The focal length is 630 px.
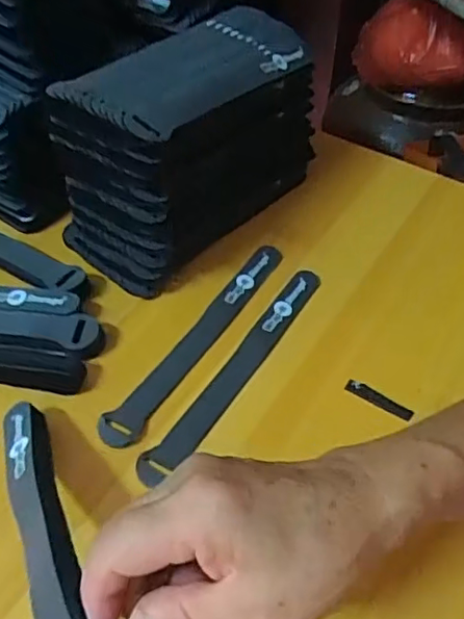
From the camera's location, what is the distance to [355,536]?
0.748ft

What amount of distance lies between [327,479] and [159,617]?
0.080 metres

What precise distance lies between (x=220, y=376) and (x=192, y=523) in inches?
7.58

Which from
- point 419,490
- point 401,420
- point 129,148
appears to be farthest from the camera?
point 401,420

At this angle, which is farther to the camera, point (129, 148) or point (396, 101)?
point (396, 101)

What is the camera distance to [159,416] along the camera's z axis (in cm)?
38.4

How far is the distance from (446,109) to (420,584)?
84.6cm

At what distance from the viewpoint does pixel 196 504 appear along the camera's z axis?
0.714 feet

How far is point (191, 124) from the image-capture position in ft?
1.221

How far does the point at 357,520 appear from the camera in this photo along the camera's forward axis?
233 mm

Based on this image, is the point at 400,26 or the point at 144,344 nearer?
the point at 144,344

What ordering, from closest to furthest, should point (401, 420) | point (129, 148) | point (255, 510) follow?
point (255, 510), point (129, 148), point (401, 420)

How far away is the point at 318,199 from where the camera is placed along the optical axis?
0.544 m

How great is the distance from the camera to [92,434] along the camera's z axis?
37.5 cm

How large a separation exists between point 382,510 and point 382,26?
90.1 centimetres

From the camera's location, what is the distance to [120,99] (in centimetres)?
36.5

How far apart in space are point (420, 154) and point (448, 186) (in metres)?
0.427

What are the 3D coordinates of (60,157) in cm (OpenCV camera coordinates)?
(-11.0, -9.8, 40.6)

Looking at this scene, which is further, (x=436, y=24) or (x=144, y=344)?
(x=436, y=24)

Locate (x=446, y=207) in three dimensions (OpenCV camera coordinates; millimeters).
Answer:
(189, -90, 552)

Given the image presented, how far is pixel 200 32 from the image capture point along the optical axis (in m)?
0.463

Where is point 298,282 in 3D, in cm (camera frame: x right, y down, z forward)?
(4.9, -2.0, 46.2)

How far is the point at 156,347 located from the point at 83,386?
56 millimetres
